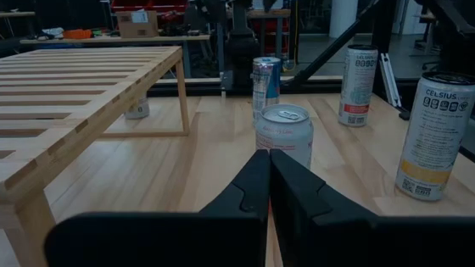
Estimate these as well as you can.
Query: If you cut out the tall can at 446,92 and the white can at 284,128 and pasted them in a row reversing their left-to-right order, which would be leftmost, the white can at 284,128 or the tall can at 446,92?
Result: The tall can
Query: If the photo is rotated 180 degrees, on which side of the tall can at 446,92 does the white can at 284,128 appear, left or right?
Result: Right
Query: Reading the image line by line, starting at the top like a page of text, which of the white can at 284,128 or the pale can at 265,75 comes later?
Result: The white can
